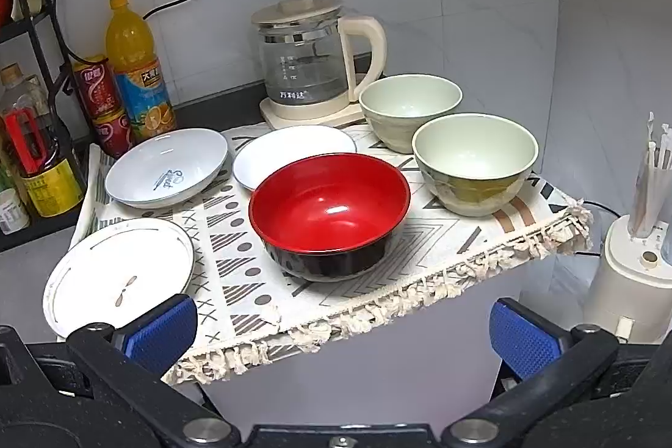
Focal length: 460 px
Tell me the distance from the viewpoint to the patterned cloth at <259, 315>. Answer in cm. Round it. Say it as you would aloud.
forty-six centimetres
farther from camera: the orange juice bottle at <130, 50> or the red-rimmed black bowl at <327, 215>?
the orange juice bottle
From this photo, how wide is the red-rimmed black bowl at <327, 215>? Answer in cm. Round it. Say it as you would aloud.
sixteen centimetres
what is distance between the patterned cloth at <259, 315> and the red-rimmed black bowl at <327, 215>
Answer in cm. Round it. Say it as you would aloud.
fifteen centimetres
